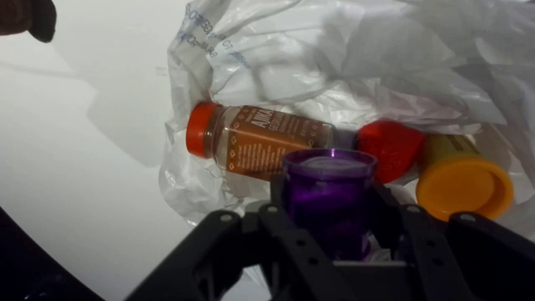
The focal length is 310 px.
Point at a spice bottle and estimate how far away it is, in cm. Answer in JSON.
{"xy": [244, 136], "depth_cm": 21.6}
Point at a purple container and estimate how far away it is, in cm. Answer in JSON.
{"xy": [327, 174], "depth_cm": 15.1}
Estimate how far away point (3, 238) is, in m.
0.46
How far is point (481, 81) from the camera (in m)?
0.16
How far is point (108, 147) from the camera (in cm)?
32.0
